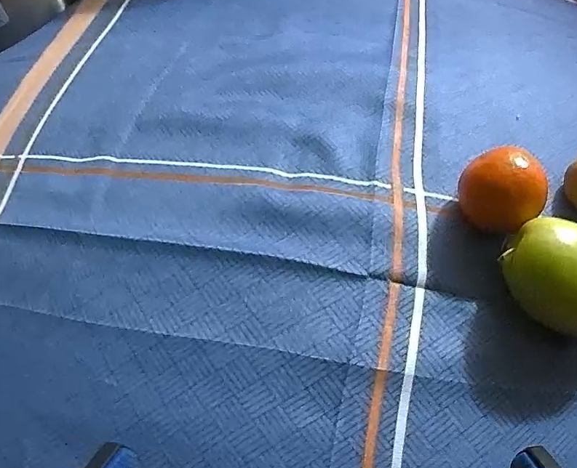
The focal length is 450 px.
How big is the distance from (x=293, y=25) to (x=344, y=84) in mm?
63

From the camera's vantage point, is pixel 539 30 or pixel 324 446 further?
pixel 539 30

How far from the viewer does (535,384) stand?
0.139 metres

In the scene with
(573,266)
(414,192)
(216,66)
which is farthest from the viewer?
(216,66)

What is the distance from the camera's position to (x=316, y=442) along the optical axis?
0.447ft

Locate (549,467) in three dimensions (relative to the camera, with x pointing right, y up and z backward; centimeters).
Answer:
(6.1, -5.2, -7.9)

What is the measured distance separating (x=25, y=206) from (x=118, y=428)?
122 millimetres

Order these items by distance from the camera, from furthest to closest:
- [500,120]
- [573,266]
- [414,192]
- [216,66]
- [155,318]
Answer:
[216,66] → [500,120] → [414,192] → [155,318] → [573,266]

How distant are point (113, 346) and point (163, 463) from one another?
49mm

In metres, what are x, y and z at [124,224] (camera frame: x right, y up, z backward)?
(-0.070, 0.006, -0.184)

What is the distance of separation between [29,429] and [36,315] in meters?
0.048

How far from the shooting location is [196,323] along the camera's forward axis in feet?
0.523

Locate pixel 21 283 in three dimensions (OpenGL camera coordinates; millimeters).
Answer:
(-120, -17, -174)

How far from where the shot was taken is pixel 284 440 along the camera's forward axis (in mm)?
137

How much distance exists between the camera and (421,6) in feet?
0.837

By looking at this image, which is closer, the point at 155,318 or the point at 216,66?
the point at 155,318

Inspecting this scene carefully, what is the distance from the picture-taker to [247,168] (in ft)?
0.635

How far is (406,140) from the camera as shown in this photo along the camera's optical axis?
0.197 m

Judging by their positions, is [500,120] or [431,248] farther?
[500,120]

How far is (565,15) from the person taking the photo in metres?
0.258

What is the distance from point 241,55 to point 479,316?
0.181 m

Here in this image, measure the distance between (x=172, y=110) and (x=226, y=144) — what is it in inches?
1.61

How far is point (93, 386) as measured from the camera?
0.492 feet
